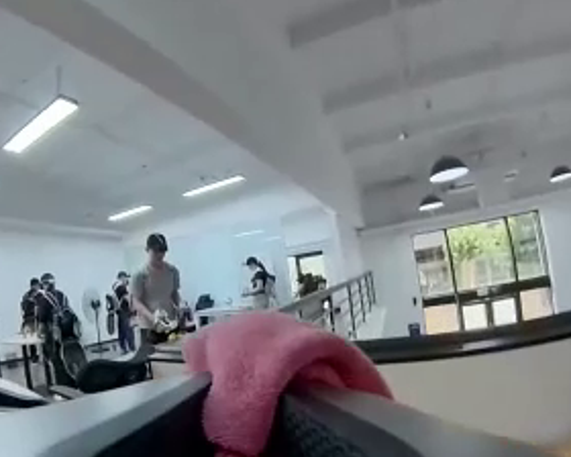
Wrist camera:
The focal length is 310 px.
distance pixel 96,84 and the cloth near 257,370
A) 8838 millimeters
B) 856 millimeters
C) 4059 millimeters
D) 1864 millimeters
C)
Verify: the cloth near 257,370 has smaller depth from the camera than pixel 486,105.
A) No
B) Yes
B)
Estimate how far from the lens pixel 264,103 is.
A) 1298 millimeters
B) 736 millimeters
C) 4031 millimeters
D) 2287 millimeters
D)
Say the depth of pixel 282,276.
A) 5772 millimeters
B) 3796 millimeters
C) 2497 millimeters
A)
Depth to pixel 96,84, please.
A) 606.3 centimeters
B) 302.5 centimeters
B)
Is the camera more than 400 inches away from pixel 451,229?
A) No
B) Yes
A)
